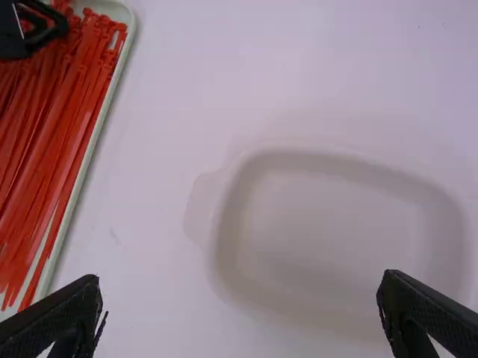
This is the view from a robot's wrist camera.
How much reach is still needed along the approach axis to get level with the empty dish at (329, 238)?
13.9 cm
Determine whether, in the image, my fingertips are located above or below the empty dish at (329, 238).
below
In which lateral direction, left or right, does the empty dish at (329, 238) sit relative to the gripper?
right
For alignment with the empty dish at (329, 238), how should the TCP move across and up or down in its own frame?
7.7 cm to the right / 8.3 cm down
